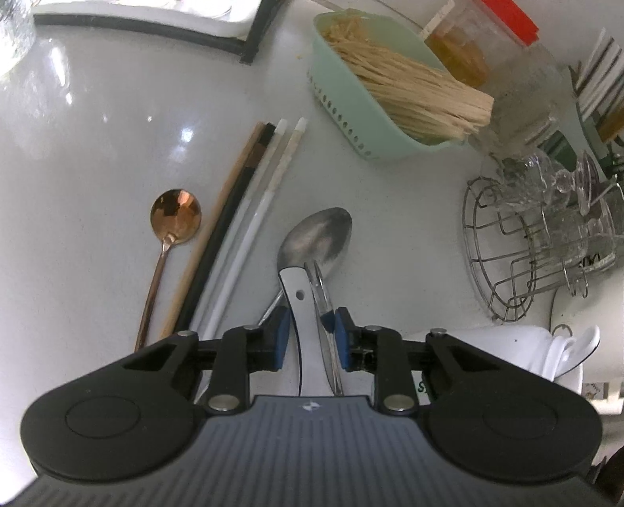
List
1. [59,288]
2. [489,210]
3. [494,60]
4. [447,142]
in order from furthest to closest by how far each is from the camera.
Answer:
[489,210] > [494,60] > [447,142] > [59,288]

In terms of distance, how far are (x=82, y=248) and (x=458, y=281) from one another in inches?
11.58

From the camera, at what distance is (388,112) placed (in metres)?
0.196

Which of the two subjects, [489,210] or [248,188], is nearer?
[248,188]

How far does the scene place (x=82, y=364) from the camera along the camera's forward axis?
0.404 feet

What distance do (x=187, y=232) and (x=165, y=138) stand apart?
0.232 ft

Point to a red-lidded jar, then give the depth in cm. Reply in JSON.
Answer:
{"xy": [495, 48], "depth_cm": 19.9}

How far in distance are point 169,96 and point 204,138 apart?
0.047 m

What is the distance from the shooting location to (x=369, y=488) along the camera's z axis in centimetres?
3.8

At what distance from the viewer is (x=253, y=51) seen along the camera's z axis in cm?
19.8

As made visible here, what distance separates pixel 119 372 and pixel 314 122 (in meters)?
0.216

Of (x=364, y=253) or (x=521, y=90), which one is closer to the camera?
(x=364, y=253)

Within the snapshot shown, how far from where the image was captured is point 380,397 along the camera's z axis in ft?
0.204

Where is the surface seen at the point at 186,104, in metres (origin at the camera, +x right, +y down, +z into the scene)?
(-0.091, -0.107, 0.182)

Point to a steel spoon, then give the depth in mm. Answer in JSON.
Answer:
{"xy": [318, 240], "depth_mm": 177}

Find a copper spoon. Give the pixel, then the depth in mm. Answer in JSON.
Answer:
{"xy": [176, 219], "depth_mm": 160}

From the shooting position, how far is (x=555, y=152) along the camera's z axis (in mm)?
261

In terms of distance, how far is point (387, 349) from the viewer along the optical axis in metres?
0.088

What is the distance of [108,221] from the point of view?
147 mm

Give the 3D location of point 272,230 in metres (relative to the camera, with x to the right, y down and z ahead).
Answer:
(-0.025, -0.015, 0.189)

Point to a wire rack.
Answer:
[506,250]

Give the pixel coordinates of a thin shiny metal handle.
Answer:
(333, 359)

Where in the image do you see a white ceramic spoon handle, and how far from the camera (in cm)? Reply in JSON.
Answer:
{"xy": [299, 302], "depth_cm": 16.6}
